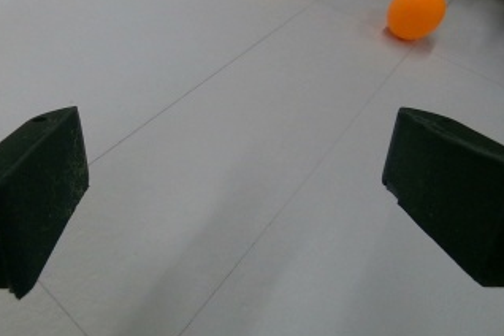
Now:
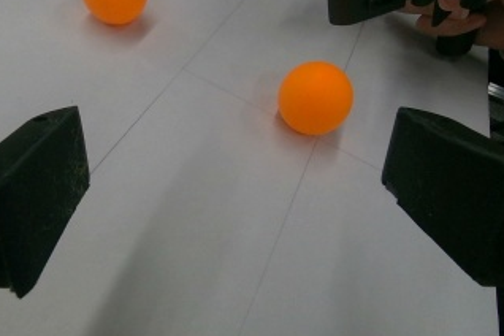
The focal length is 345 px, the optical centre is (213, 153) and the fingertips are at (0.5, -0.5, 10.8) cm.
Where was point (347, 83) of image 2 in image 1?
[444, 0]
